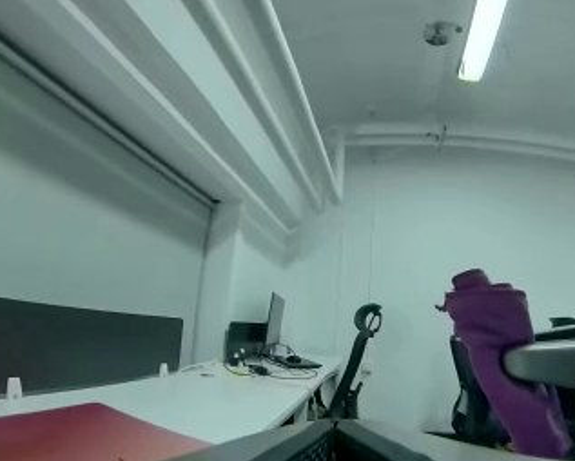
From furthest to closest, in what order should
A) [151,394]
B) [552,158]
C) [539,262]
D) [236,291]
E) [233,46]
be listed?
[552,158], [539,262], [236,291], [233,46], [151,394]

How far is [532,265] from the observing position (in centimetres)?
200.6

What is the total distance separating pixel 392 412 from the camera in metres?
1.957

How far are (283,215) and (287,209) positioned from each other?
9.5 centimetres

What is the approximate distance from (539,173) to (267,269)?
10.049 feet

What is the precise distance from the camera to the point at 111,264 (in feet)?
3.714

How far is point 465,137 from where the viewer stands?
236.0cm

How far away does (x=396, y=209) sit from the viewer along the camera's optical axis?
2.647 meters

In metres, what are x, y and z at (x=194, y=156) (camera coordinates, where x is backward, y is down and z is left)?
(-1.421, -0.383, 0.475)

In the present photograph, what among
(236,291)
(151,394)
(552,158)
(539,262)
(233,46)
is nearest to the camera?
(151,394)

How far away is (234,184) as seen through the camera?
1796 mm

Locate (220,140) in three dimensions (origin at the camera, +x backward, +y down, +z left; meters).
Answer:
(-1.591, -0.518, 0.386)

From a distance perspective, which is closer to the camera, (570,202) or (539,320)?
(539,320)

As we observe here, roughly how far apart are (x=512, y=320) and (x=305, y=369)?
153.1 cm

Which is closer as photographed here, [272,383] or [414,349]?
[272,383]

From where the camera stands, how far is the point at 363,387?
212.6 centimetres

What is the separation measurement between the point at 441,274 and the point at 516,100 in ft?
6.139

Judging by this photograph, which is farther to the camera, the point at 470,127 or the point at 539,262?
the point at 470,127

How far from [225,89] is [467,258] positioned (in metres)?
2.378

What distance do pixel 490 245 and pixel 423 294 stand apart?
0.844 metres

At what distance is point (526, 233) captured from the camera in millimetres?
2133

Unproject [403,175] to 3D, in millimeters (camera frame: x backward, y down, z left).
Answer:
(-2758, -618, -1201)

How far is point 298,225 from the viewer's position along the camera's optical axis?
2.869 meters
